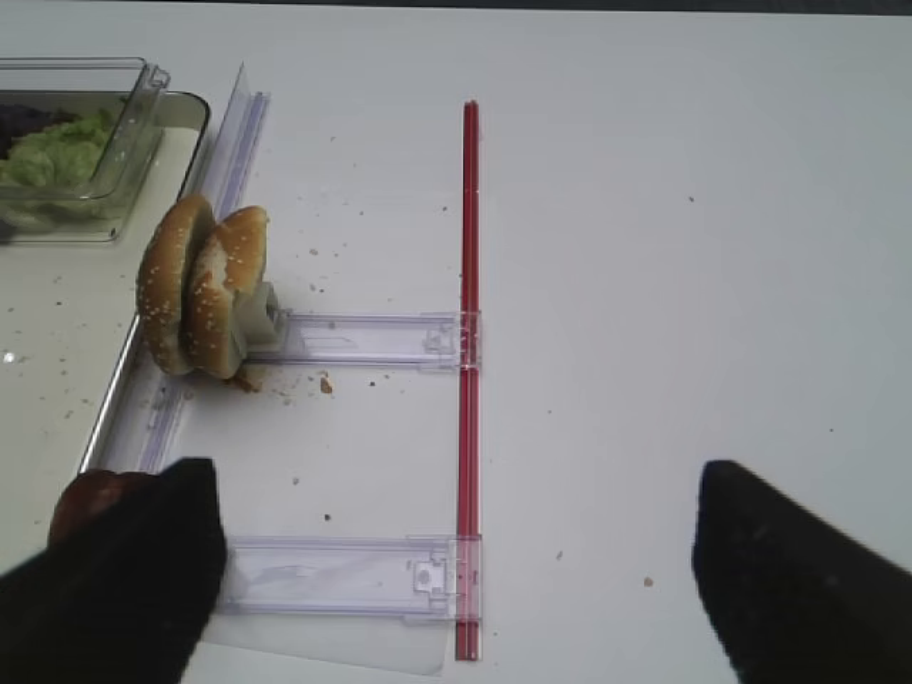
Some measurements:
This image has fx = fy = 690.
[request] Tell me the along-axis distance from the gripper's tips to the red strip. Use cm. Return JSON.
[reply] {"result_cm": 14.4}
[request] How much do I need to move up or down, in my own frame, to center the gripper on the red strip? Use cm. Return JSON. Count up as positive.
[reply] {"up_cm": -17.2}
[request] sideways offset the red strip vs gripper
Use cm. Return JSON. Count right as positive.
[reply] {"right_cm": 0.4}
